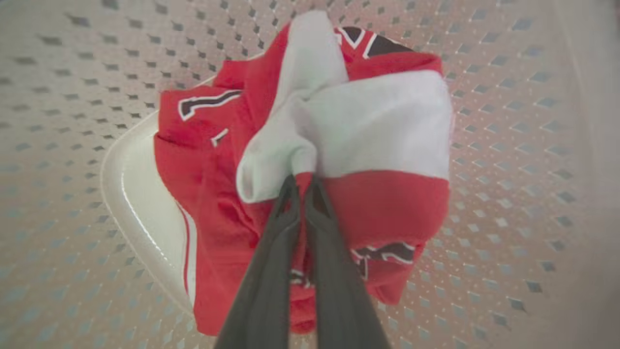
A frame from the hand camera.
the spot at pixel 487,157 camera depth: 17.2 cm
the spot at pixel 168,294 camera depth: 18.9 cm
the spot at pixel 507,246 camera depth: 16.1 cm
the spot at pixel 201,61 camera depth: 14.3 cm
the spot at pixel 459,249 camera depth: 19.1 cm
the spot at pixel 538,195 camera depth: 14.3 cm
